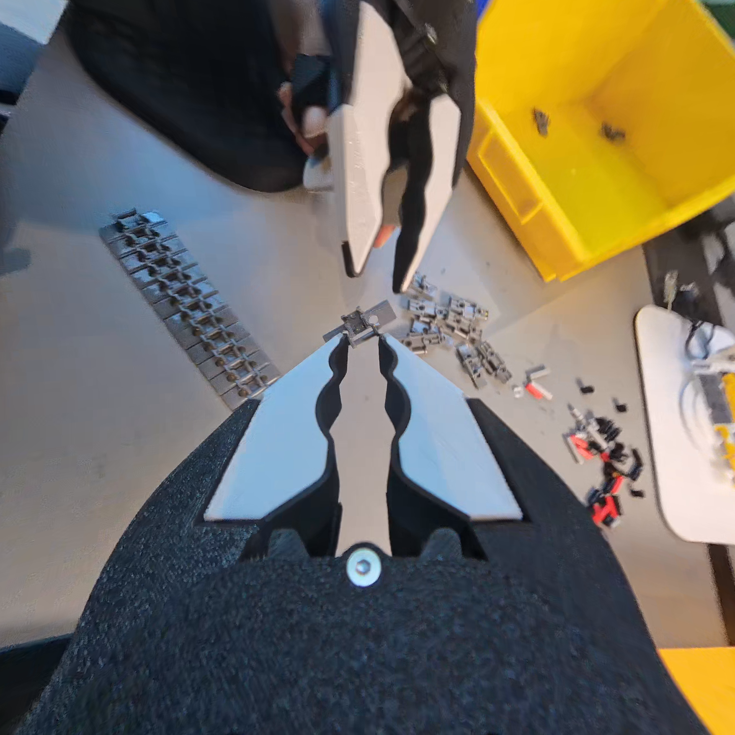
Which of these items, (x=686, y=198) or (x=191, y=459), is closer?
(x=191, y=459)

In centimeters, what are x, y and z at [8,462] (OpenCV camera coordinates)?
(-18.5, 4.9, 15.9)

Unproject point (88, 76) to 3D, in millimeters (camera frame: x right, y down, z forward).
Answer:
(-202, -210, 223)

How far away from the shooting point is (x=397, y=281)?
6.52 inches

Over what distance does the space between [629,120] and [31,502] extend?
672mm

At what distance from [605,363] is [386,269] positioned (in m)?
0.23

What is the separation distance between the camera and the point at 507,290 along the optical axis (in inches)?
11.32

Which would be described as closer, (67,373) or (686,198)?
(67,373)

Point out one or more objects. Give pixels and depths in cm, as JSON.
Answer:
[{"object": "white tray", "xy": [656, 457], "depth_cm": 28.4}, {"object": "grey table", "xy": [99, 457], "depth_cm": 17.0}, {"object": "long assembled grey track strip", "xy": [187, 310], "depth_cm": 19.9}, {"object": "yellow bin", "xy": [596, 139], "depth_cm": 38.5}, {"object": "small grey track link", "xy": [360, 324], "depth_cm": 15.2}]

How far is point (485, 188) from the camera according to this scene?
30.9 cm

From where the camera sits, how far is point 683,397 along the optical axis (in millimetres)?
308

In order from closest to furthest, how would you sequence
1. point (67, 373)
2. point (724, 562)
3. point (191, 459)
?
point (191, 459)
point (67, 373)
point (724, 562)

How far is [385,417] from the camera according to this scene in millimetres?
224

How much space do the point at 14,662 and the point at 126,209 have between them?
247mm

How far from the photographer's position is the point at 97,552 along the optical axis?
0.526ft

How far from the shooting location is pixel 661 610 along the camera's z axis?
0.818ft

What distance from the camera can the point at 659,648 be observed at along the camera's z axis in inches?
9.46

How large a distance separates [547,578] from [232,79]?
0.34 metres
